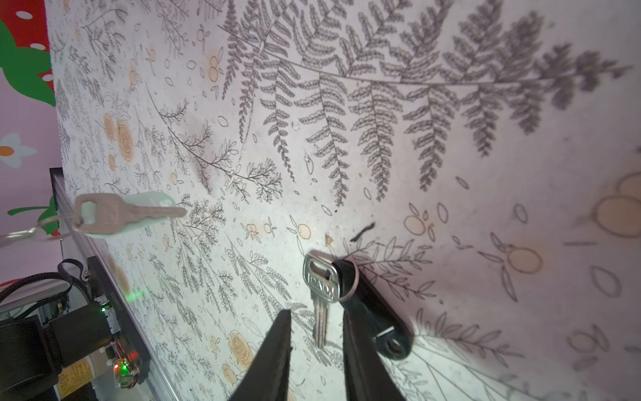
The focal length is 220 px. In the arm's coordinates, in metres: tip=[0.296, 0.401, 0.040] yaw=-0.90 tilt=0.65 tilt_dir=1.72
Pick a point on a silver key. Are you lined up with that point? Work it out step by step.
Silver key: at (319, 272)
Spot straight below the gripper: (336, 298)
Offset right in the image: about -0.012 m
Offset up in the image: about 0.009 m
Image right, in the arm's axes = (cos(yaw), sin(yaw)) = (cos(-0.90), sin(-0.90)) = (0.622, -0.783)
Image up, in the arm's axes = (-sin(yaw), cos(yaw)) = (0.783, 0.622)
Move = offset right * image right + offset up * image up = -0.012 * (0.622, -0.783) + 0.009 * (0.783, 0.622) = (0.000, 0.015) m
Target = tip + move = (0.296, 0.401) + (0.000, 0.015) = (0.296, 0.416) m
Distance to move = sqrt(0.000^2 + 0.015^2) = 0.015 m
Lined up (within 0.02 m)? 0.015 < 0.02, so yes
